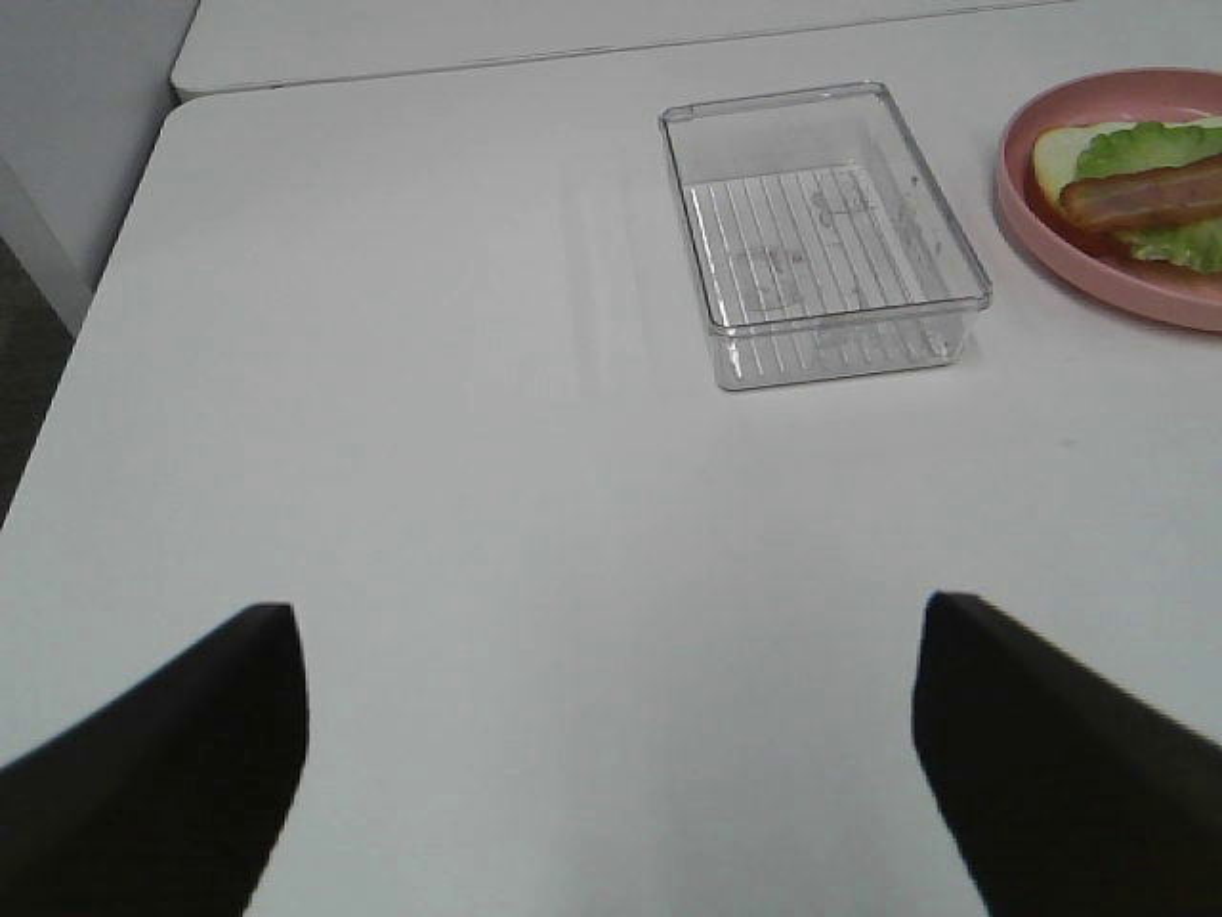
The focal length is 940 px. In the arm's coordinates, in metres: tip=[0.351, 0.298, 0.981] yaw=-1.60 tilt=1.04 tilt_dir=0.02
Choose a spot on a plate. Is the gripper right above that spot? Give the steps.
Plate: pixel (1169, 295)
Spot straight below the gripper: below the image
Gap right in the image ≈ 0.262 m
Gap up in the image ≈ 0.286 m
Image right, in the arm's axes = (cos(yaw), sin(yaw)) = (cos(-1.60), sin(-1.60)) = (-0.029, -1.000)
Image up, in the arm's axes = (-sin(yaw), cos(yaw)) = (1.000, -0.029)
Move = gap right × image right + gap up × image up = 0.262 × (-0.029, -1.000) + 0.286 × (1.000, -0.029) = (0.278, -0.270) m
New position = tip + move = (0.351, 0.298) + (0.278, -0.270) = (0.629, 0.028) m
Length of the move = √(0.278² + (-0.270)²) = 0.388 m
Lined up (within 0.02 m)? 0.388 ≥ 0.02, so no
